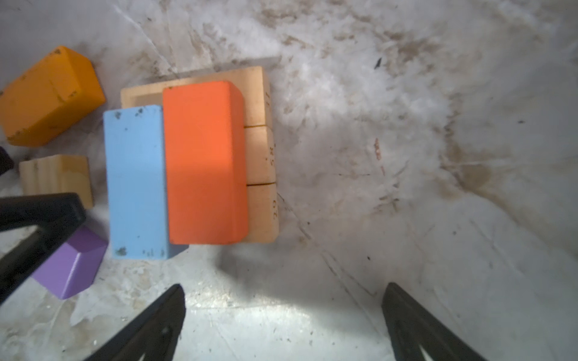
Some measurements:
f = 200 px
Question: If the photo were cut vertically halfway between the orange block near [203, 108] and the purple cube near [67, 272], would the orange block near [203, 108] be on the right or left piece?
A. right
B. left
Answer: A

Question: After a 90-degree clockwise rotation of the image, is the purple cube near [67, 272] positioned below or above the orange block near [203, 108]?
A. above
B. below
Answer: A

Question: Which gripper side, left or right, should face away from the light blue block near [133, 127] for a sideways push, as the camera sees it?
A. right
B. left
Answer: A

Question: Scanning upward from the bottom edge of the image, which of the light blue block near [133, 127] or the purple cube near [67, 272] do you hit first?
A. the light blue block
B. the purple cube
Answer: B

Question: If this photo were rotated 360 degrees, which side would the light blue block near [133, 127] be on, left or right?
A. right
B. left
Answer: B

